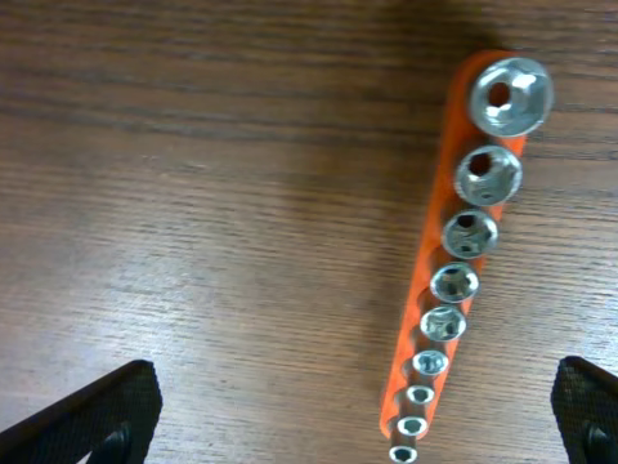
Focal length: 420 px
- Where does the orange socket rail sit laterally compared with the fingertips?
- Right 0.9 inches.
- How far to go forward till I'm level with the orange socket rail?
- 0.8 inches.
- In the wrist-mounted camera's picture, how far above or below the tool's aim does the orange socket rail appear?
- Up 2.0 inches.
